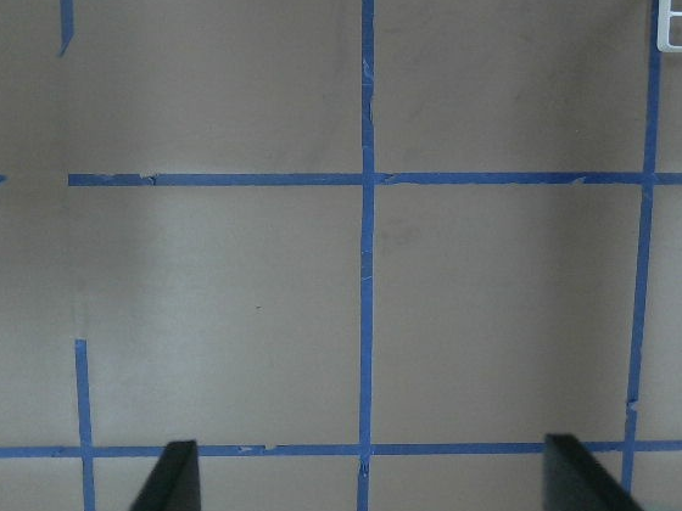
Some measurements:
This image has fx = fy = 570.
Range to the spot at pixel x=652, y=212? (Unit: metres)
Roughly 0.490 m from the viewpoint.
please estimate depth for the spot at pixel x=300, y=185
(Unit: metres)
The camera is 0.473 m from the spot at pixel x=300, y=185.
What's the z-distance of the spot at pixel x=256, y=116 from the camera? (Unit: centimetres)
Looks like 46.4 cm.
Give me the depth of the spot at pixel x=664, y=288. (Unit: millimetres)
I'd say 499 mm.
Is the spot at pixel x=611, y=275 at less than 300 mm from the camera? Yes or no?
No.
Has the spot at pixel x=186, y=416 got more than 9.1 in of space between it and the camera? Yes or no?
Yes.
